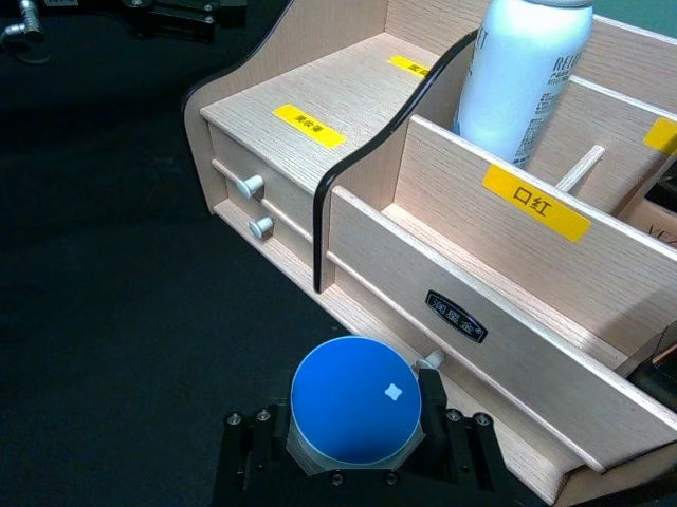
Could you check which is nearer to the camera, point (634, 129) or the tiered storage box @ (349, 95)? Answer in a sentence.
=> Comparing point (634, 129) and the tiered storage box @ (349, 95), the smaller distance from the camera belongs to point (634, 129).
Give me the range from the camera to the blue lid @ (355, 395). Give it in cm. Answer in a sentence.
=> The blue lid @ (355, 395) appears at a camera distance of 16.9 cm.
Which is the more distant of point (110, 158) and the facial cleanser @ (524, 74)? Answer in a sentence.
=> Between point (110, 158) and the facial cleanser @ (524, 74), the greater distance from the camera belongs to point (110, 158).
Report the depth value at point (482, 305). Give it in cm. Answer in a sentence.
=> The estimated depth of point (482, 305) from the camera is 16.4 cm.
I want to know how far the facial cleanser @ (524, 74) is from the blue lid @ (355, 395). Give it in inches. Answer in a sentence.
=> In the real scene, the facial cleanser @ (524, 74) and the blue lid @ (355, 395) are separated by 5.9 in, point to point.
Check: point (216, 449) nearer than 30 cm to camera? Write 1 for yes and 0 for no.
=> 1
